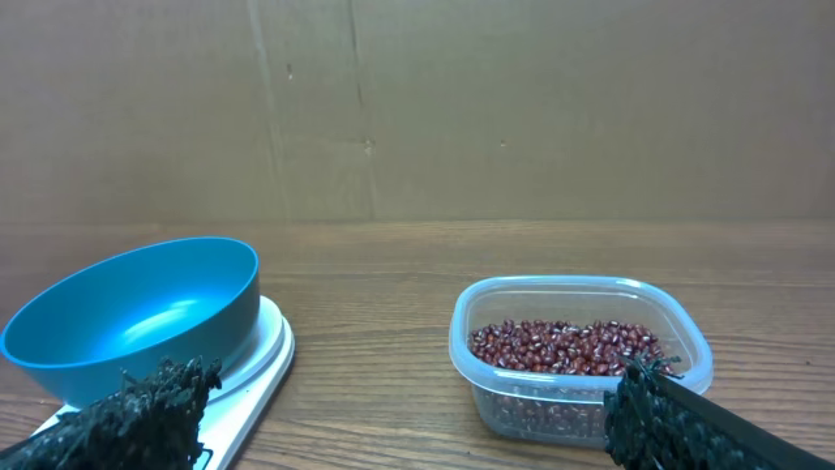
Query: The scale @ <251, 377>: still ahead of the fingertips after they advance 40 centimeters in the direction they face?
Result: No.
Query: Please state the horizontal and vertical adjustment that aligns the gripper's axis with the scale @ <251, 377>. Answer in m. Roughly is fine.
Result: Move 0.13 meters left and 0.17 meters down.
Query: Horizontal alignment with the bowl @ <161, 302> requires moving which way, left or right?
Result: The answer is left.
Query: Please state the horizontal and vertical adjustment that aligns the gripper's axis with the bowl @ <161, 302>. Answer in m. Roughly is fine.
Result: It's 0.23 meters left and 0.15 meters down.
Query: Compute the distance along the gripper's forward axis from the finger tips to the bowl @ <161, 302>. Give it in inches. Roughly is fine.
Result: About 10 inches, forward only.
